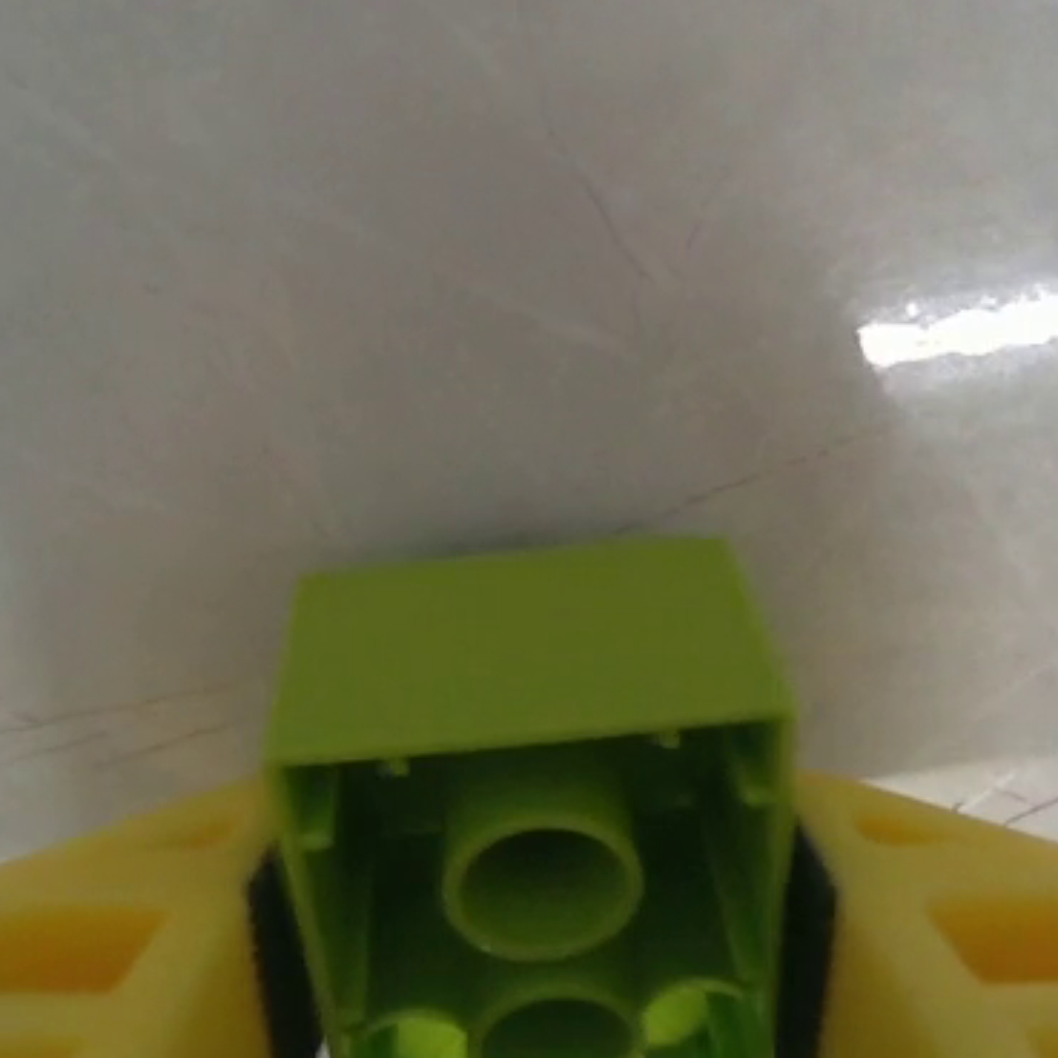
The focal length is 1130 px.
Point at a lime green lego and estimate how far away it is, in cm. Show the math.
Pixel: (526, 663)
Endpoints: (282, 814), (789, 814)
Apparent span = 789 − 282 = 507 px
True span ≈ 3.1 cm
Depth = focal length × true span ÷ apparent span = 1130 × 3.1 ÷ 507 = 6.9 cm
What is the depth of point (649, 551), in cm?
7.9
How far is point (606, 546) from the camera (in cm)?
8.1
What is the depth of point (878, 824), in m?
0.078
